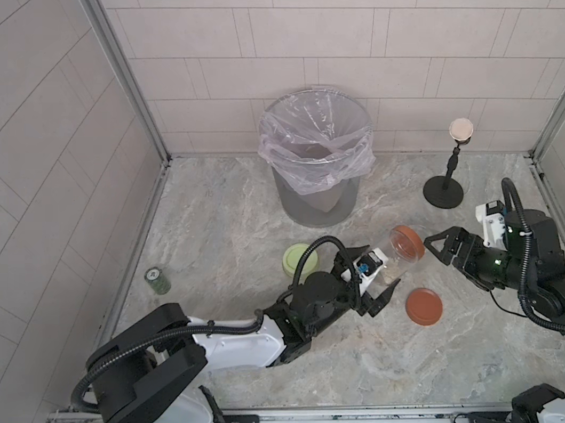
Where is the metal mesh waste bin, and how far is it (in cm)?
(295, 204), 107.3 cm
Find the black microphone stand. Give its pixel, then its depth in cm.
(435, 186), 114.9 cm
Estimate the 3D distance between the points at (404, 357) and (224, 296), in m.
0.43
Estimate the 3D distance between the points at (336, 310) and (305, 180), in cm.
31.0
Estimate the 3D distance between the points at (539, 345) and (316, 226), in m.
0.58
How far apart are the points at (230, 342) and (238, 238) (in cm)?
53.4
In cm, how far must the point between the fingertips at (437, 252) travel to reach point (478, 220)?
9.8
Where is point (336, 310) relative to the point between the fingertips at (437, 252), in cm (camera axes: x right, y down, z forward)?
-19.3, 9.1, -6.2
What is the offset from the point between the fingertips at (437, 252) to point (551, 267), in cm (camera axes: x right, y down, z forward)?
11.1, -1.0, -19.2
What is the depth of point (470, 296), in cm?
93.0
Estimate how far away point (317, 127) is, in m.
1.01
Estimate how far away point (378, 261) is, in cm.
67.0
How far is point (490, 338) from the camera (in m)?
0.87
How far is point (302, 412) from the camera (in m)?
0.78
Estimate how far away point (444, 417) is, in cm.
77.5
